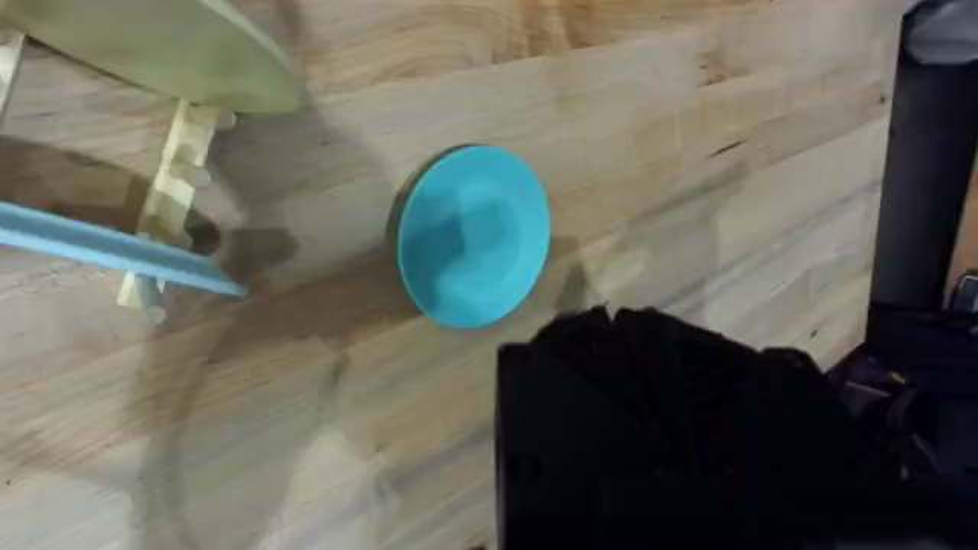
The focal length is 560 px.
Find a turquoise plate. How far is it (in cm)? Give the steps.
Location: (474, 231)
Edges: (473, 145), (473, 327)
Size in the image = 327 - 145 = 182 px
Physical size: about 11.4 cm
Depth = focal length * physical size / size in the image = 560 * 11.4 / 182 = 35.1 cm
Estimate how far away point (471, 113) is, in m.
0.333
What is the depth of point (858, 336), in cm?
76.9
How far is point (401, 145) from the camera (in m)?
0.311
